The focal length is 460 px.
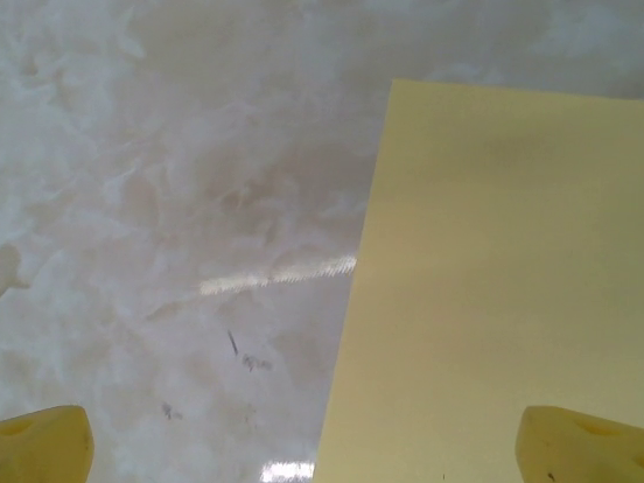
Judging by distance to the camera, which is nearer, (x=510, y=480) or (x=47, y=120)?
(x=510, y=480)

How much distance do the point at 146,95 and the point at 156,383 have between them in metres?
0.13

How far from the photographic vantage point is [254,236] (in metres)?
0.18

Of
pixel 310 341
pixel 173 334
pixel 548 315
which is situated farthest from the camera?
pixel 173 334

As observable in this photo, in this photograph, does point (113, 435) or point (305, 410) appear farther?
point (113, 435)

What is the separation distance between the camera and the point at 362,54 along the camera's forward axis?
0.543ft

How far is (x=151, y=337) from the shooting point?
0.663ft

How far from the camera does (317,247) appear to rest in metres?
0.17

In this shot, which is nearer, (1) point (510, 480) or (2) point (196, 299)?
(1) point (510, 480)

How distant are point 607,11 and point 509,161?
5.0 cm

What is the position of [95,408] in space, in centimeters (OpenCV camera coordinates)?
(-11.1, 8.2, 21.6)

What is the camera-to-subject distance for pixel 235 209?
0.608 feet

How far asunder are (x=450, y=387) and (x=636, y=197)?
83mm

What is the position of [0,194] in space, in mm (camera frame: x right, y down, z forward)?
(-168, -25, 231)

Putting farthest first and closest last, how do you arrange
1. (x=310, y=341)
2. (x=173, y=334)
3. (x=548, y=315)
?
(x=173, y=334)
(x=310, y=341)
(x=548, y=315)

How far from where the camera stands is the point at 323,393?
0.577 feet

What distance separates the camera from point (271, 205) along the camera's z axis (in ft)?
0.59

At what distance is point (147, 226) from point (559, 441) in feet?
0.57

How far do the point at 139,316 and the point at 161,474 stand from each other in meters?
0.07

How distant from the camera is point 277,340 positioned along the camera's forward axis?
0.18 metres

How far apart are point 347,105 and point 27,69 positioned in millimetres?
166

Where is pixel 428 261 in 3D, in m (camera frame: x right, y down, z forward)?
(0.037, 0.007, 0.161)

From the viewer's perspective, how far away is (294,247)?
0.18m
